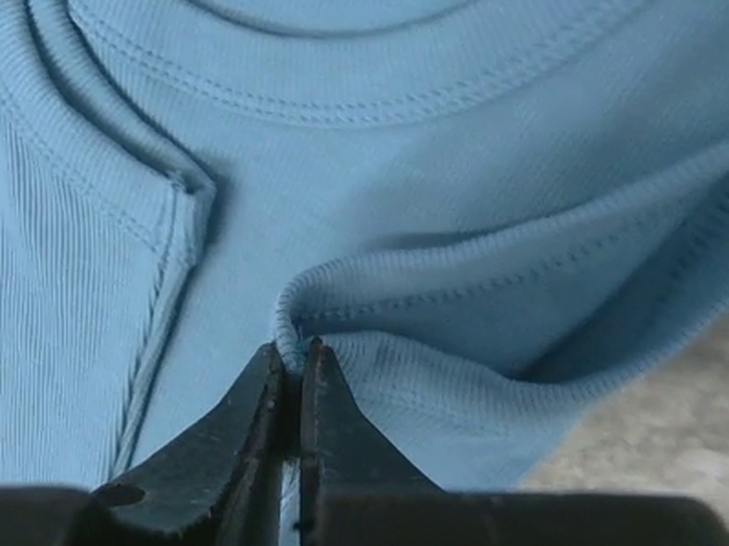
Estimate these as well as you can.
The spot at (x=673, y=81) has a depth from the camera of 13.8 centimetres.
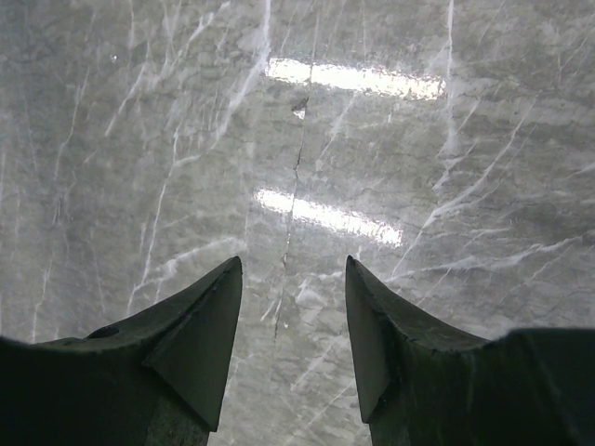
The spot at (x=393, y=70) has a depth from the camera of 20.1 centimetres.
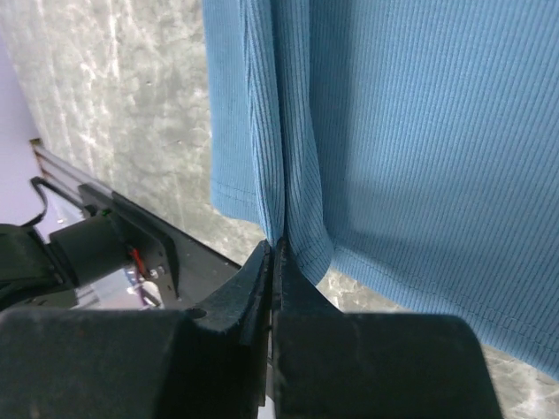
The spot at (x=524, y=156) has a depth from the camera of 10.0 centimetres.
